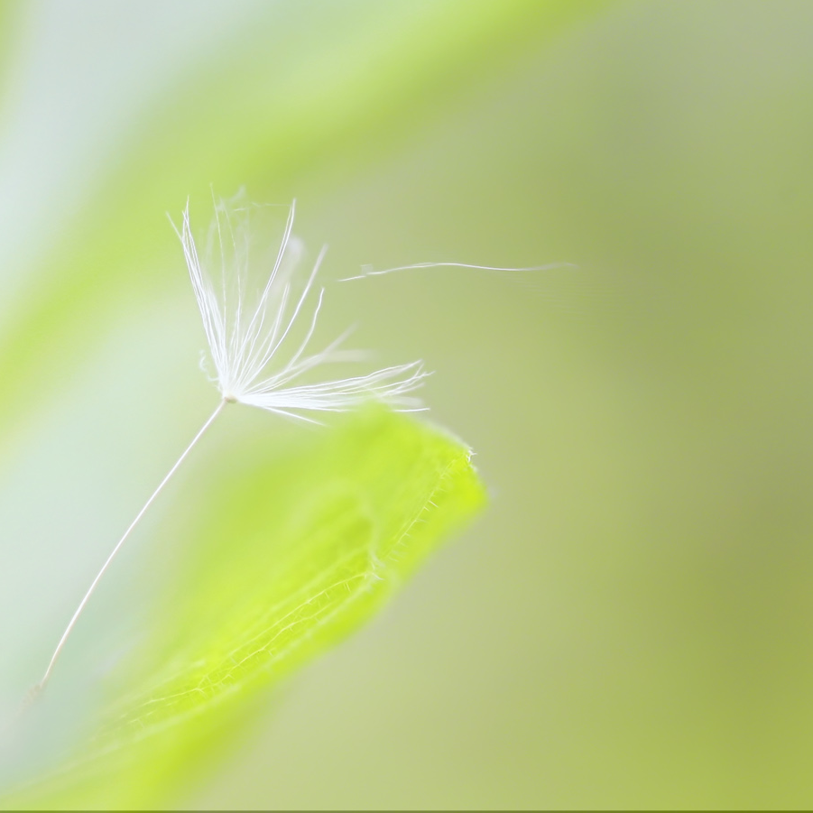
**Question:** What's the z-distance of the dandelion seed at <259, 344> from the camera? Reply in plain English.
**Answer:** About 3.5 cm.

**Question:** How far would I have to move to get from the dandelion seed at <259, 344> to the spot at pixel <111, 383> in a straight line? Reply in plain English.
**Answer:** About 1.3 cm.

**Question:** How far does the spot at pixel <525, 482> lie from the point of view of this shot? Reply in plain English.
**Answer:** Approximately 5.0 cm.

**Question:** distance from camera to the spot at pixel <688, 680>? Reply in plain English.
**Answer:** I'd estimate 4.8 cm.

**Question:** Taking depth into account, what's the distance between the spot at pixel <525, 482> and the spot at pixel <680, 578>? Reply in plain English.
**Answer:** About 0.7 cm apart.

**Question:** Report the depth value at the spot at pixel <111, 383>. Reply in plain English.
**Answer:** About 4.6 cm.

